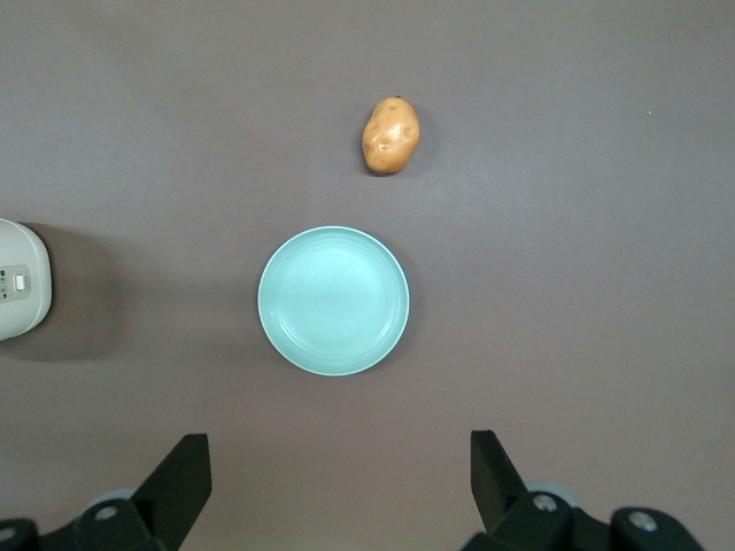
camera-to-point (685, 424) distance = 60.4 cm
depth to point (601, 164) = 57.1 cm
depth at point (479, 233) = 58.3 cm
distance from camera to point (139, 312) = 60.8 cm
